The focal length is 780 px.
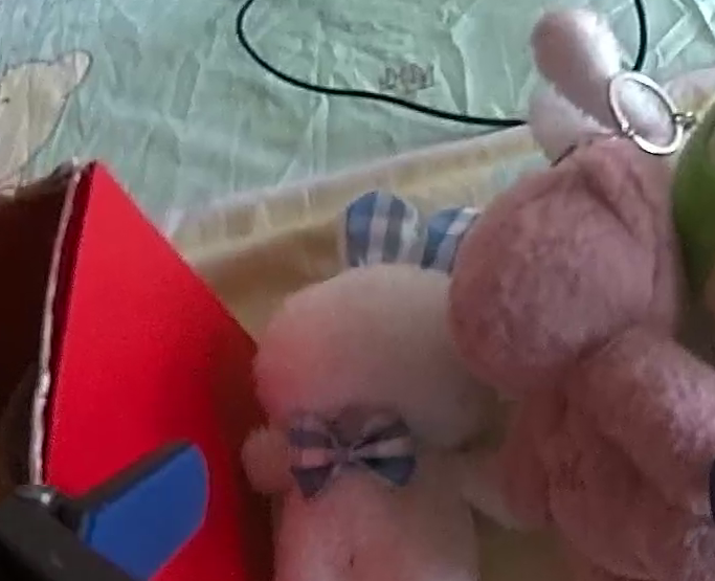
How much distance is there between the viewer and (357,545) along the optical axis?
226 millimetres

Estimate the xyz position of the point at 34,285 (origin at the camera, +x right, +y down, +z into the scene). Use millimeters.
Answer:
(-114, -1, 257)

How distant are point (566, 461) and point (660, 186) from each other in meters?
0.069

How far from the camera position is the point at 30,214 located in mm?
227

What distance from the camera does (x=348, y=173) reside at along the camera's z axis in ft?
1.152

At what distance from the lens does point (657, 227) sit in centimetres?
17.0

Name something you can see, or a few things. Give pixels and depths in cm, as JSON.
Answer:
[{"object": "blue bow", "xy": [387, 452], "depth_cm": 22.3}, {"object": "pink plush bear", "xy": [599, 381], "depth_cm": 16.5}, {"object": "green bedsheet", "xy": [191, 25], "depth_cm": 46.2}]

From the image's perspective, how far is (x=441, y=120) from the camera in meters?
0.352

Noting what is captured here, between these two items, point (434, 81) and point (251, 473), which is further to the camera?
point (434, 81)

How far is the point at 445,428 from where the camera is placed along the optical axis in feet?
0.736

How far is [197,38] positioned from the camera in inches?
17.83

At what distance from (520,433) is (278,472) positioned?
0.280 ft

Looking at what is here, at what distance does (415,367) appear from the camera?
222mm

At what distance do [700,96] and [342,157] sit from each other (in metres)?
0.165

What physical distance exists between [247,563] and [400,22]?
11.12 inches

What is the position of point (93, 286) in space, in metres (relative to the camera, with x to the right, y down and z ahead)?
(-0.072, -0.001, 0.204)

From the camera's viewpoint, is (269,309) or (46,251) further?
(269,309)

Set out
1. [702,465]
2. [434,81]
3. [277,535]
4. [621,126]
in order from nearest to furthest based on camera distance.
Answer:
[702,465], [621,126], [277,535], [434,81]
